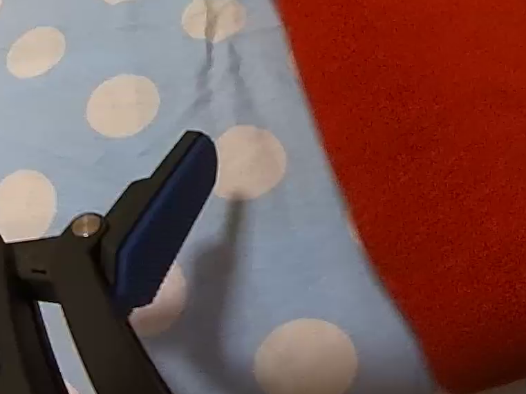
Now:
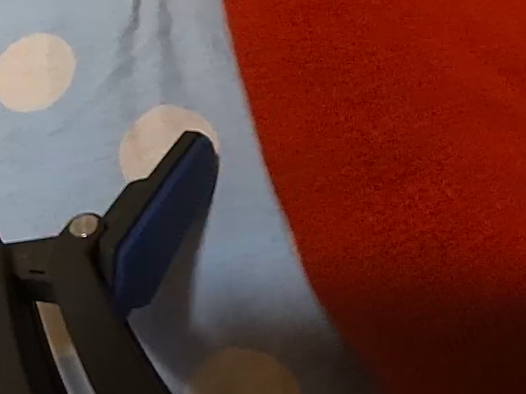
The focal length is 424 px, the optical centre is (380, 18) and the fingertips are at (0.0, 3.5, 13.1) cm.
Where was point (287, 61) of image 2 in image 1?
[343, 84]
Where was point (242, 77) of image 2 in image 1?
[305, 100]
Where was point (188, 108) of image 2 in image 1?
[260, 127]
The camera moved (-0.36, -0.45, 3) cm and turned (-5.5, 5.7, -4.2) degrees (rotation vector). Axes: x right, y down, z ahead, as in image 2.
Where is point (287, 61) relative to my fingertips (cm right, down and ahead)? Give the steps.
In image 1: (343, 84)
Lens distortion: small
With the camera's turn undone = (343, 84) rotated by (5.5, -5.7, 4.2) degrees = (297, 39)
Shift in y = 39 - 61 = -22 px
Pixels from centre = 39 - 18 = 21 px
Depth = (focal length × move down - pixels from centre × move ahead) / shift = (424 × (-0.45) - 21 × 3) / (-22) = (-190.8 - 63) / (-22) = -253.8 / (-22) = 11.5 cm
Right of the camera = (x - centre x) × depth / focal length = (287 - 380) × 11.5 / 424 = -2.5 cm
Down from the camera = (y - centre y) × depth / focal length = (61 - 18) × 11.5 / 424 = 1.2 cm
Offset = (right, down, depth) - fingertips = (-2.5, 1.2, 11.5) - (0.0, 3.5, 13.1) = (-2.5, -2.3, -1.6) cm
Between the fingers? no
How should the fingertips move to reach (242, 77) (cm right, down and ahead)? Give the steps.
In image 1: (305, 100)
Lens distortion: small
With the camera's turn undone = (305, 100) rotated by (5.5, -5.7, 4.2) degrees = (257, 53)
Shift in y = 53 - 77 = -24 px
Pixels from centre = 53 - 18 = 35 px
Depth = (focal length × move down - pixels from centre × move ahead) / shift = (424 × (-0.45) - 35 × 3) / (-24) = (-190.8 - 105) / (-24) = -295.8 / (-24) = 12.3 cm
Right of the camera ≈ -4.2 cm
Down from the camera ≈ 1.8 cm
Offset = (right, down, depth) - fingertips = (-4.2, 1.8, 12.3) - (0.0, 3.5, 13.1) = (-4.2, -1.7, -0.8) cm
Between the fingers? maybe
